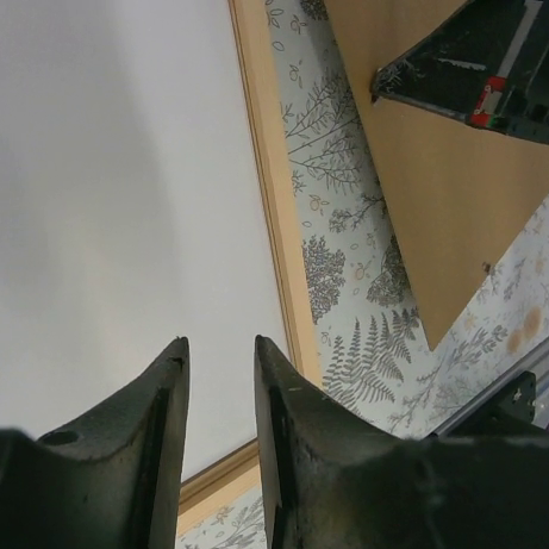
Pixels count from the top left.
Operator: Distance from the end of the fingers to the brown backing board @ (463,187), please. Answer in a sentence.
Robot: The gap from the gripper tips to the brown backing board @ (463,187) is around 318 mm.
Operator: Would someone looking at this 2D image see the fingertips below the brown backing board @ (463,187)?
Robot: Yes.
